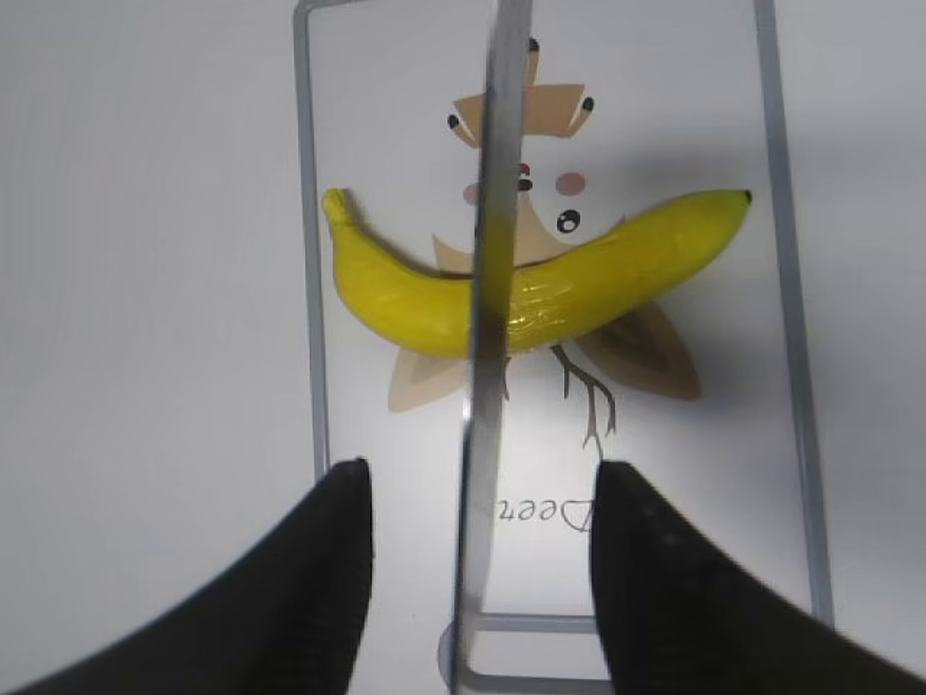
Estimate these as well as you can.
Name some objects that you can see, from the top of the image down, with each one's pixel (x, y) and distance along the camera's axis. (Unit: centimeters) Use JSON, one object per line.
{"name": "white cutting board", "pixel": [674, 87], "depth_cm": 31.9}
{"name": "yellow banana", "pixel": [576, 293], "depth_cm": 28.4}

